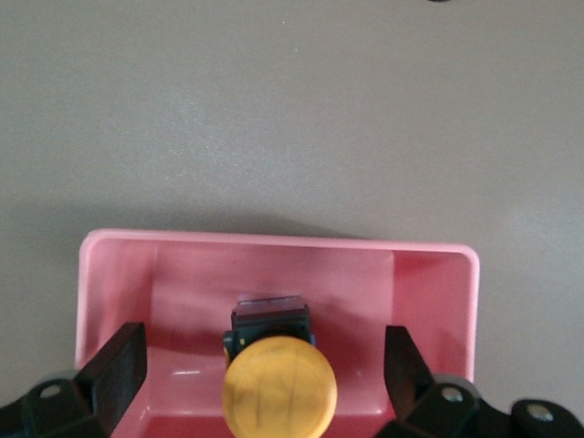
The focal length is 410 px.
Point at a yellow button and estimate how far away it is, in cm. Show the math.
Pixel: (279, 386)
Edge pixels: (224, 387), (336, 387)
Size in the image = 336 - 224 = 112 px
Physical size ≈ 3.8 cm
Distance from the camera = focal length * physical size / size in the image = 410 * 3.8 / 112 = 13.9 cm
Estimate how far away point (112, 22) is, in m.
0.209
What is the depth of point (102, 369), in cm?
11.5
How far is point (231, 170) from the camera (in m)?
0.214
